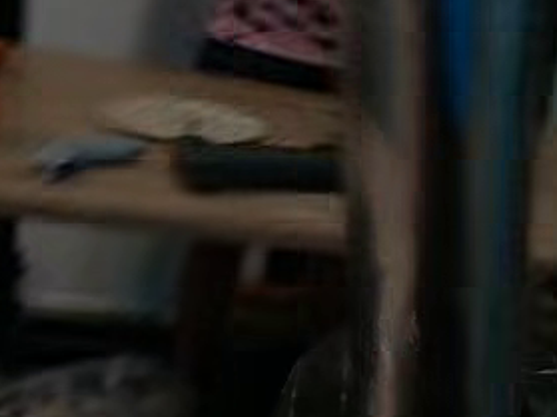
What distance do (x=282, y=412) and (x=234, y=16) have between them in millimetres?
1078

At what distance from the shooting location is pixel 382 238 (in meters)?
0.071

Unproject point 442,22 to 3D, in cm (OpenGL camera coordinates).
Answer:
(1.4, 1.6, -6.8)

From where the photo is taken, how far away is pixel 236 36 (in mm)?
1120

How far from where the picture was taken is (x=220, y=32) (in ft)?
3.725

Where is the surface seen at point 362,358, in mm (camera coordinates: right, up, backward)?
(8, -14, -74)

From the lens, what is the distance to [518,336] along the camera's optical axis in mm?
71

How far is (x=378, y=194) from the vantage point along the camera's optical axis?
0.071 m

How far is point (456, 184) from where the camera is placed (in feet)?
0.221

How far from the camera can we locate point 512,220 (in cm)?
6.9

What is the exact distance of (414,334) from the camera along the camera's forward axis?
0.227 feet

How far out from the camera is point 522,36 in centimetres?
6.8

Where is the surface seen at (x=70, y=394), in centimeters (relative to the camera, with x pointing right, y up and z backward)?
(-30.9, -28.3, -121.3)

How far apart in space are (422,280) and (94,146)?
0.631 m
